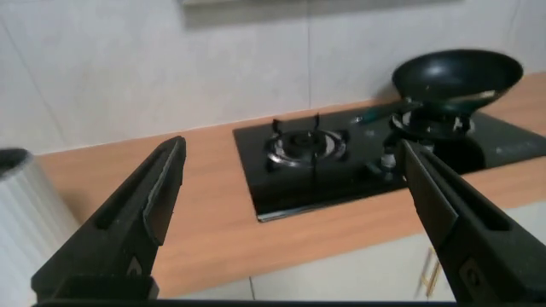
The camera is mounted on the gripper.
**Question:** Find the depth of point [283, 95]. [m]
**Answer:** about 0.985 m

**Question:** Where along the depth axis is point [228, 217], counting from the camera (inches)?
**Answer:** about 20.7 in

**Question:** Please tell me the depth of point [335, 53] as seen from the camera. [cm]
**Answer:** about 95.2 cm

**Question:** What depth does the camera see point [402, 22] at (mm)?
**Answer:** about 948 mm

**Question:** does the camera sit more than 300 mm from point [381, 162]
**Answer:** yes

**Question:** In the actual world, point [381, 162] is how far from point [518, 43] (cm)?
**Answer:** about 98.0 cm

